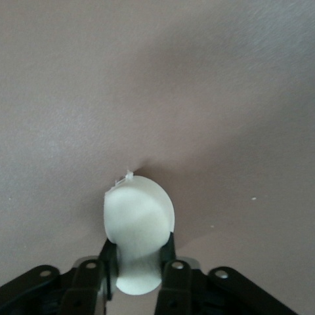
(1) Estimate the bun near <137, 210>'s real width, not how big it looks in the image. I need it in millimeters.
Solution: Somewhere near 38 millimeters.
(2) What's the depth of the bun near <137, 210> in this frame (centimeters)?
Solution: Maybe 13.9 centimeters.
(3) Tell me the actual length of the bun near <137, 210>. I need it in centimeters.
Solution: I'd put the bun near <137, 210> at 6.8 centimeters.
